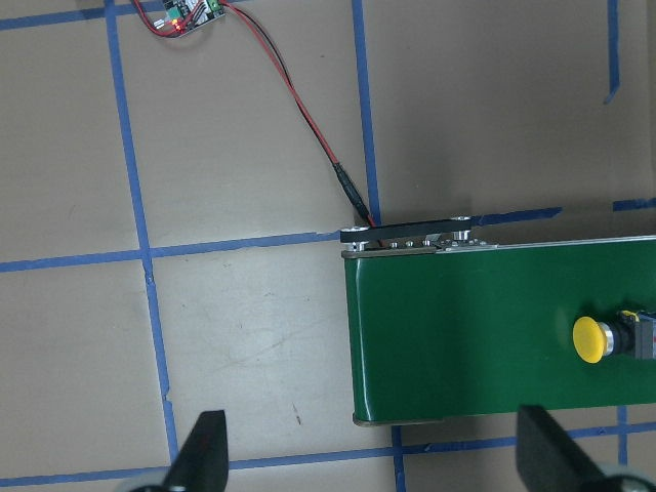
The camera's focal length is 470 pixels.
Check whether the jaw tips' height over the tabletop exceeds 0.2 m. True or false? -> true
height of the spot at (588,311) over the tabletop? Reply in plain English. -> Its height is 0.075 m.
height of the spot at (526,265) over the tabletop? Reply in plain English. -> Its height is 0.077 m.
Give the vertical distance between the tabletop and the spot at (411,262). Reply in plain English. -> It's 0.078 m up.
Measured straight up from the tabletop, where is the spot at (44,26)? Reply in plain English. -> It's 0.000 m up.
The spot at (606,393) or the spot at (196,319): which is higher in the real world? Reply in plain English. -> The spot at (606,393) is higher.
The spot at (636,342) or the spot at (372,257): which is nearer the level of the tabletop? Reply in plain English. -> It's the spot at (372,257).
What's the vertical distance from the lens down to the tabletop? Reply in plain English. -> It's 0.490 m up.
